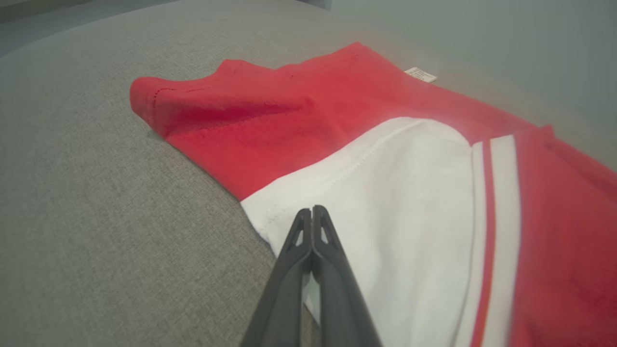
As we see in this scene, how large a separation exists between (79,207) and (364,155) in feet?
0.575

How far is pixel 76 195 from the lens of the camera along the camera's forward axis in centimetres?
14.9

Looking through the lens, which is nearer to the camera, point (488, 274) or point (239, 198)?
point (488, 274)

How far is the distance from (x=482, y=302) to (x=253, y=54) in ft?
0.844

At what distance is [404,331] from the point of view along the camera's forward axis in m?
0.080

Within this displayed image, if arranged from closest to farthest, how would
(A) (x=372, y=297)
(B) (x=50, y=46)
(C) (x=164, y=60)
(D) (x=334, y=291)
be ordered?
(D) (x=334, y=291)
(A) (x=372, y=297)
(C) (x=164, y=60)
(B) (x=50, y=46)

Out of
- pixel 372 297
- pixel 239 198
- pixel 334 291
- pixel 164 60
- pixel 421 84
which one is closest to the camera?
pixel 334 291

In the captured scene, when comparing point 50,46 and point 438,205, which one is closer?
point 438,205

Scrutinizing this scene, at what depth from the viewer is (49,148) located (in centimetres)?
17.7

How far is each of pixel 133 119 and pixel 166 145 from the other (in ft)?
0.161

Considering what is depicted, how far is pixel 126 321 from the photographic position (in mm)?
108

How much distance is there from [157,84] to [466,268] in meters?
0.188

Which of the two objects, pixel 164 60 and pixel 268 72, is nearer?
pixel 268 72

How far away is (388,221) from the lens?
0.317 feet

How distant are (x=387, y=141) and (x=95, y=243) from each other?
6.67 inches

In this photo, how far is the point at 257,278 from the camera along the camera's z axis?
11.1 cm

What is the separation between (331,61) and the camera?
0.213m

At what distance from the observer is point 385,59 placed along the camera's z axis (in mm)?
218

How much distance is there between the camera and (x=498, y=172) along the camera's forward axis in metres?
0.106

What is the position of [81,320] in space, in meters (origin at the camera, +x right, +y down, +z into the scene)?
(-0.111, 0.063, 0.111)

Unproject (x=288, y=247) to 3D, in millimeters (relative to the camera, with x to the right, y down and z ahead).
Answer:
(-6, 19, 80)

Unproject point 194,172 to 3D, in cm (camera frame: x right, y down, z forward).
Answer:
(-7.0, -1.3, 14.7)

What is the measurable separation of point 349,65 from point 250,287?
0.636 feet
